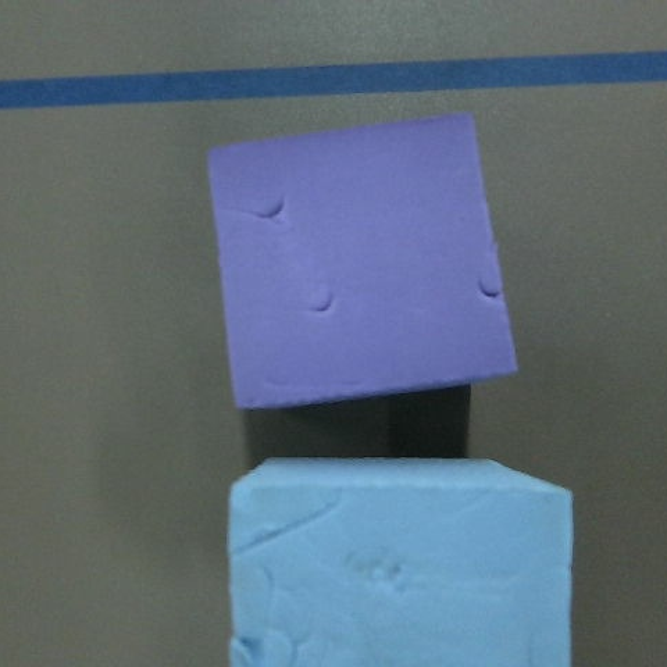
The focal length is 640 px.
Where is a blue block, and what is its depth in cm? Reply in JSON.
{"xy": [399, 556], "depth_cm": 12.1}
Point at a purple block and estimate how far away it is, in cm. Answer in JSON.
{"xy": [359, 277], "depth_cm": 14.1}
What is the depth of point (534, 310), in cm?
19.8
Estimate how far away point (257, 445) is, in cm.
19.7
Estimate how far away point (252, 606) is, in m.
0.122
